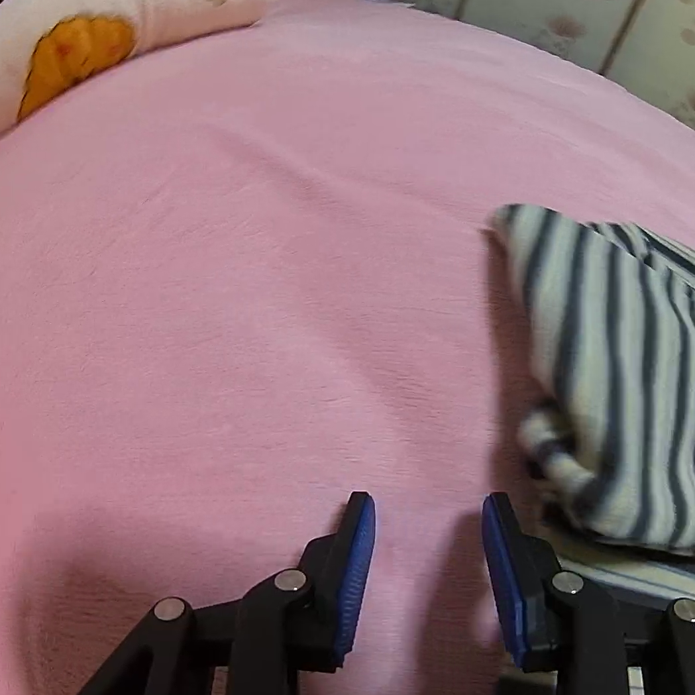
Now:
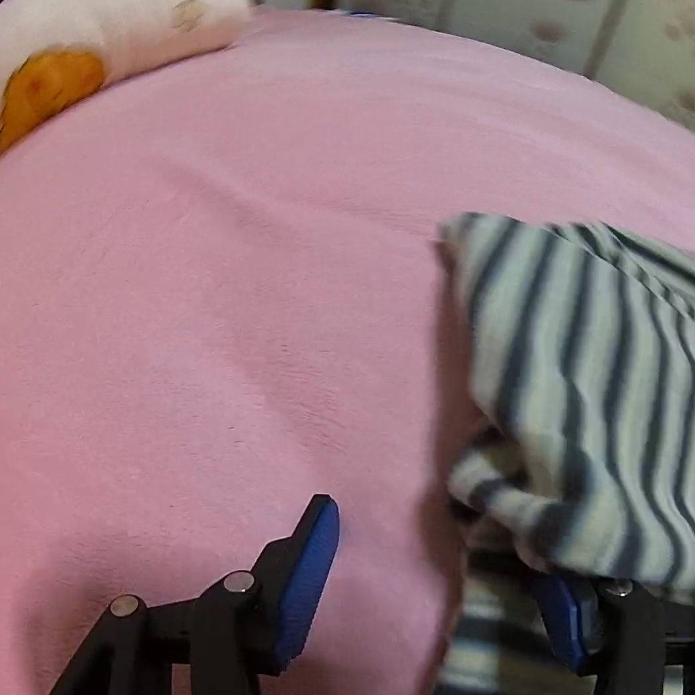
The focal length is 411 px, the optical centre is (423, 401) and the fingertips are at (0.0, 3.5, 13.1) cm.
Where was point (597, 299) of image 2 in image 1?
[629, 292]
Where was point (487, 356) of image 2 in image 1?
[542, 339]
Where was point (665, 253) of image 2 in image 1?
[686, 255]
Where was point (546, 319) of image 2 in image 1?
[588, 309]
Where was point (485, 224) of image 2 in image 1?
[529, 216]
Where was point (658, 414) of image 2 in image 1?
[682, 397]
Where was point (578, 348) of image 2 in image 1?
[616, 338]
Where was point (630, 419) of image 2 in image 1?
[660, 403]
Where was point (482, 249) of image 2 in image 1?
[529, 239]
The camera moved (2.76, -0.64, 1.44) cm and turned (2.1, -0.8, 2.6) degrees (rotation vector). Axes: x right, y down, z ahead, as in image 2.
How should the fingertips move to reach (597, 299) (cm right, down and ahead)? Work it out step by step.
In image 1: (629, 292)
Lens distortion: too large to triangulate
Estimated depth ≈ 17.2 cm
Right of the camera ≈ 7.9 cm
Down from the camera ≈ -4.7 cm
From the fingertips = (right, down, depth) − fingertips = (7.9, -4.7, 17.2) − (0.0, 3.5, 13.1) = (7.9, -8.2, 4.1) cm
If I closed now, would that point be between the fingertips? no
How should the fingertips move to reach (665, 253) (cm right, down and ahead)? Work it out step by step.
In image 1: (686, 255)
Lens distortion: too large to triangulate
Estimated depth ≈ 22.0 cm
Right of the camera ≈ 15.7 cm
Down from the camera ≈ -9.6 cm
From the fingertips = (right, down, depth) − fingertips = (15.7, -9.6, 22.0) − (0.0, 3.5, 13.1) = (15.7, -13.1, 8.9) cm
If I closed now, would that point be between the fingertips? no
